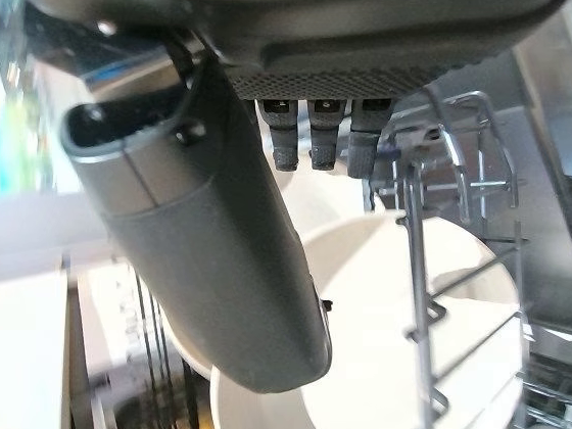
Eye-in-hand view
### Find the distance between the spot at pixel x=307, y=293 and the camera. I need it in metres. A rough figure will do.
0.07 metres.

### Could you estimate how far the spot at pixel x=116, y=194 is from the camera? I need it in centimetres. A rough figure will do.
5 centimetres.

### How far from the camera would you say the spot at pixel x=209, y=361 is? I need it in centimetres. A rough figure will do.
8 centimetres.

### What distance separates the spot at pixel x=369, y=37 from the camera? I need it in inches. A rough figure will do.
2 inches.

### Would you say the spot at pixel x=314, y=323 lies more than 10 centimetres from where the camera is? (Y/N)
N.

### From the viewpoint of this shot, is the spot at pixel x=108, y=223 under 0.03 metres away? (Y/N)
N.

